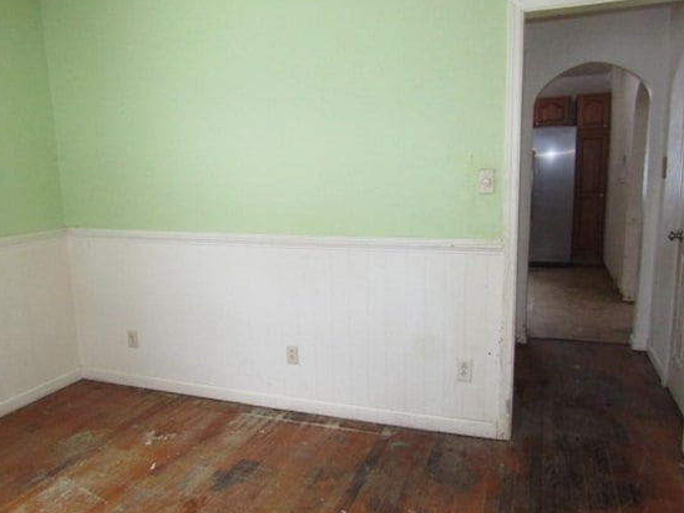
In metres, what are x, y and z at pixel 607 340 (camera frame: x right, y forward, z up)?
(2.03, 4.21, -0.64)

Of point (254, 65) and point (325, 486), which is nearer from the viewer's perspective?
point (325, 486)

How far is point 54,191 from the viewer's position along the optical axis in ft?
11.1

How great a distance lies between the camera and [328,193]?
284cm

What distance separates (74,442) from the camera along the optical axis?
109 inches

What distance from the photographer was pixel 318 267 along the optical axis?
9.57 ft

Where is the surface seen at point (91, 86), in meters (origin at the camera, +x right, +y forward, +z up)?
(-1.50, 3.24, 1.02)

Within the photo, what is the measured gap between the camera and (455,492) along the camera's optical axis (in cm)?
229

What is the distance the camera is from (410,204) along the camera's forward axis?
2.70 m

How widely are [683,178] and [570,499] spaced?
1.94m

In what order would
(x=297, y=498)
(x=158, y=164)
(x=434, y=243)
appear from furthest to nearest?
(x=158, y=164) > (x=434, y=243) > (x=297, y=498)

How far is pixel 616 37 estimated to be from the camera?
376cm

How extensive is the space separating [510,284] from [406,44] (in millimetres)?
1239

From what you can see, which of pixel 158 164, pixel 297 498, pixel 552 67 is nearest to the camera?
pixel 297 498

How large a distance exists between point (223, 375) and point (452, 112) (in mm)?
1965

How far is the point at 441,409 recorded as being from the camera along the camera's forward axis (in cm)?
281

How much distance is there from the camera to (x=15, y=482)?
240 cm

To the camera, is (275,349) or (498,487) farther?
(275,349)

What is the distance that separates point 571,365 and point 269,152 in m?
2.46

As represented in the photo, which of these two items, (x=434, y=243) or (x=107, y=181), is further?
(x=107, y=181)

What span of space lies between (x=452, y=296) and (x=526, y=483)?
893mm

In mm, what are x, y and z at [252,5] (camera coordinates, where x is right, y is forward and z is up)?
(-464, 2816, 1295)

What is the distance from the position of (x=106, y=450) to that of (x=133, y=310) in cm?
97
